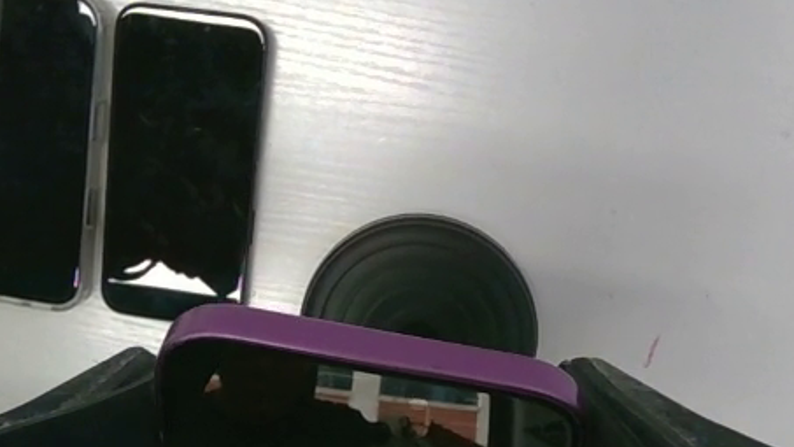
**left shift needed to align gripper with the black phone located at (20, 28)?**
yes

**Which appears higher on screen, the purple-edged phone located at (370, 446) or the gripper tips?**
the gripper tips

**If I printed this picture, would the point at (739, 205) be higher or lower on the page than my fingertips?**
higher

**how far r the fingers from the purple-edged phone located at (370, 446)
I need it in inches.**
1.2 inches

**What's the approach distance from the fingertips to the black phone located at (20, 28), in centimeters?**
22.0 centimeters

